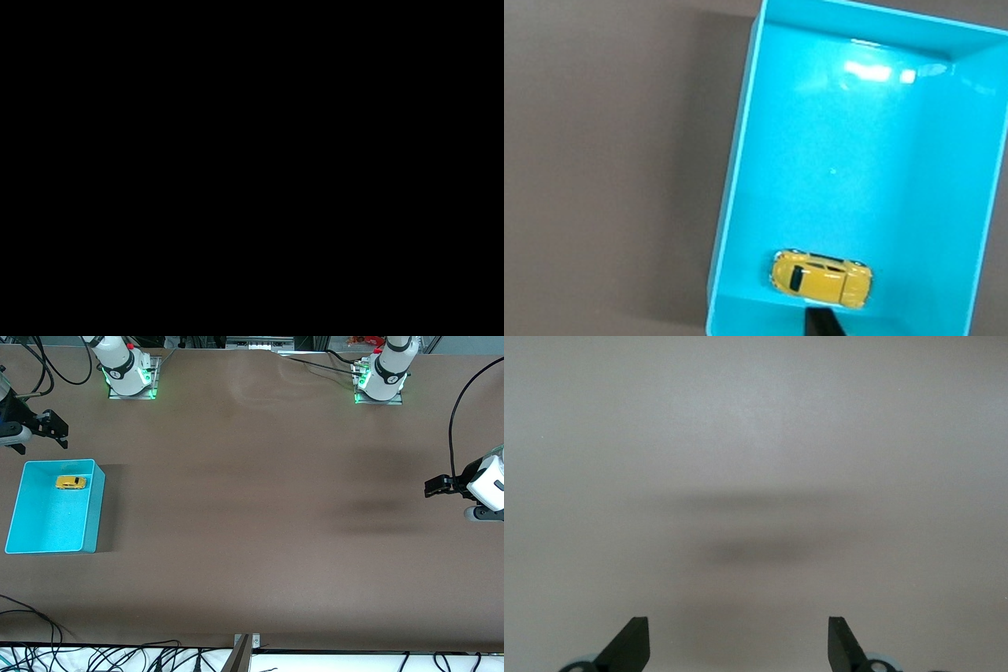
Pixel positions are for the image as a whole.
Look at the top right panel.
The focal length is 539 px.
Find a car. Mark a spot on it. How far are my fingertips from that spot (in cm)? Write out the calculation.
Where the fingertips would meet: at (651, 318), depth ≈ 16.4 cm
Car: at (822, 278), depth ≈ 55.1 cm
Forward = object depth − fingertip depth = 55.1 − 16.4 = 38.7 cm
Right of the fingertips ≈ 15.1 cm
Down from the fingertips ≈ 10.0 cm
Straight-line distance = √(forward² + right² + down²) = √(38.7² + 15.1² + 10.0²) = 42.7 cm
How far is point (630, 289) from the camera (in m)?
0.57
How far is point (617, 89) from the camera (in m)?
0.56
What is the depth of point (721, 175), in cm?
57.0
